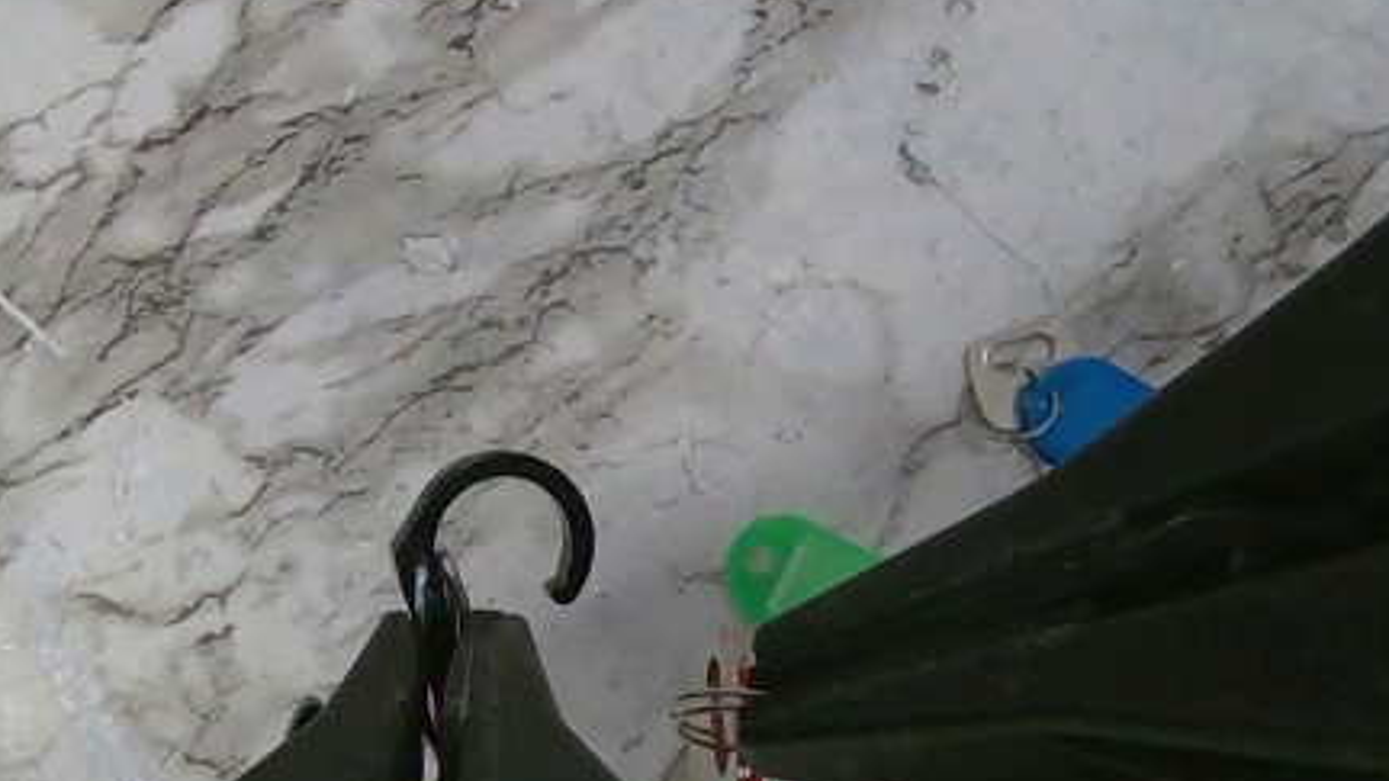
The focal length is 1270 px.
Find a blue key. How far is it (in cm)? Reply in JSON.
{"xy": [1081, 396], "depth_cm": 24.5}
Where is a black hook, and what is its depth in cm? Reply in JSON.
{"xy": [416, 547], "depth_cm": 14.8}
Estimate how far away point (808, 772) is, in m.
0.129
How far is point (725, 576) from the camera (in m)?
0.241
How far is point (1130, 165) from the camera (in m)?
0.258
